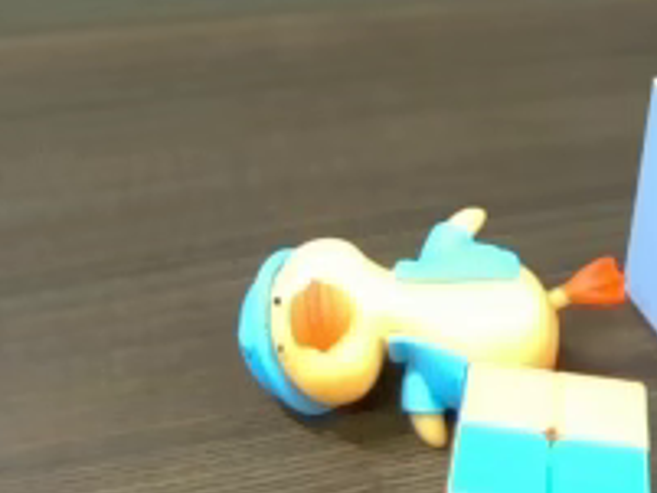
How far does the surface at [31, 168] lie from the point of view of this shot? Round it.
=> About 49 centimetres.
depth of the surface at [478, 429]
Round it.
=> About 28 centimetres.
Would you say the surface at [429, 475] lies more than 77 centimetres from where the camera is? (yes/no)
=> No.
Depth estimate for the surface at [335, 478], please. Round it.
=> About 33 centimetres.
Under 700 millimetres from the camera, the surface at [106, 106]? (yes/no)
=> Yes.
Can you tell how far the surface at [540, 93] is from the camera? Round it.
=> About 54 centimetres.
